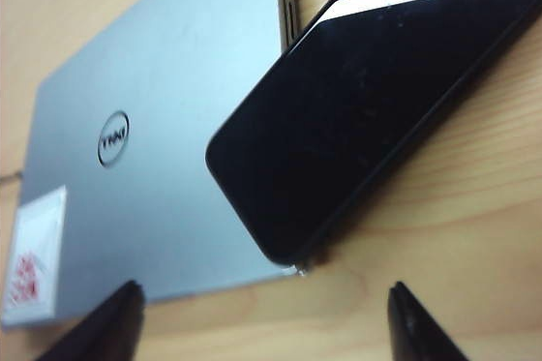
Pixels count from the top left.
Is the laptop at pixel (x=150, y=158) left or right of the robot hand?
left
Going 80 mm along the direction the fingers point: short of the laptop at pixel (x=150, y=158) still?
yes
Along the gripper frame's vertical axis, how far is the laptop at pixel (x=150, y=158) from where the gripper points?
down by 81 mm
